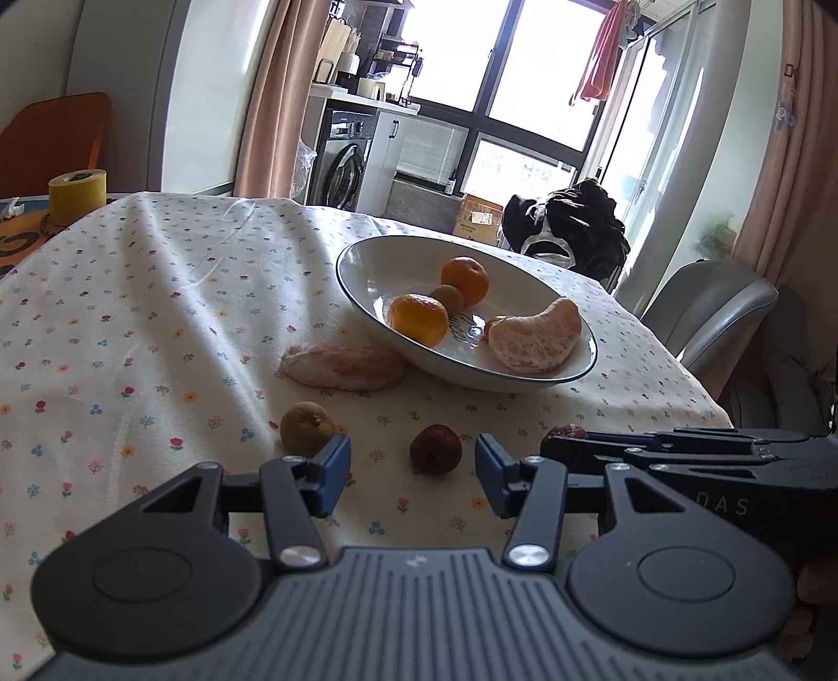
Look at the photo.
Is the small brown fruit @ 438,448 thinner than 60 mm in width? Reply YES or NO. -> YES
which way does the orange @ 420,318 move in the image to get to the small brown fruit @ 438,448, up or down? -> down
